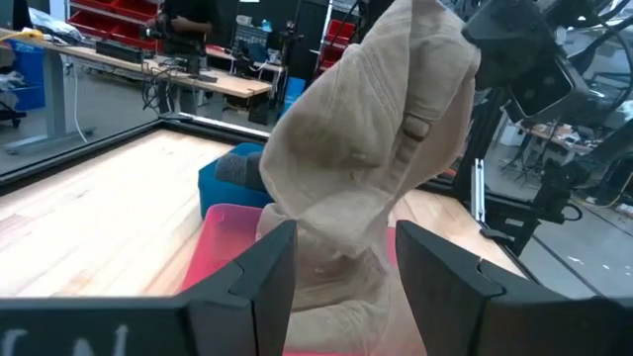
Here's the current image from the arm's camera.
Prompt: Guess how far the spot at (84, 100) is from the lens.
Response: About 359.0 cm.

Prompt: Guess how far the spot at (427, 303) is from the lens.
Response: About 8.2 cm.

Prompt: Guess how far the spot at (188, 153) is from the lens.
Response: About 65.8 cm.

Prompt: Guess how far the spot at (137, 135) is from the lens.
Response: About 67.8 cm.

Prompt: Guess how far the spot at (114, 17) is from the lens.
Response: About 423.1 cm.

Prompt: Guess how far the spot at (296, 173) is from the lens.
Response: About 18.9 cm.

